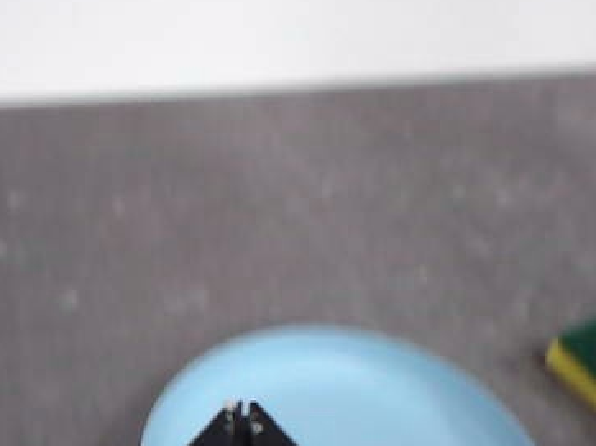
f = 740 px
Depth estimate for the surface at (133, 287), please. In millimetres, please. 509 mm.
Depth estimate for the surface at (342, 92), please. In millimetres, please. 865 mm.
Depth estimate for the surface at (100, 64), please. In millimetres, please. 763 mm.
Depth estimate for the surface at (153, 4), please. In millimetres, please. 754 mm.
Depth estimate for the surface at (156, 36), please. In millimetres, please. 772 mm.
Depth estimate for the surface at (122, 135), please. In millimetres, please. 711 mm.
